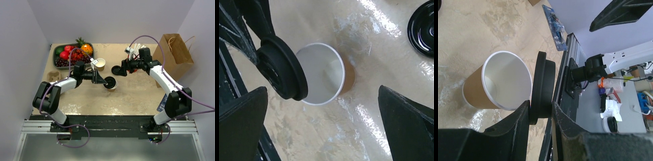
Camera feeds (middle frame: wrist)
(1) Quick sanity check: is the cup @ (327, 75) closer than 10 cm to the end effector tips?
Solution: No.
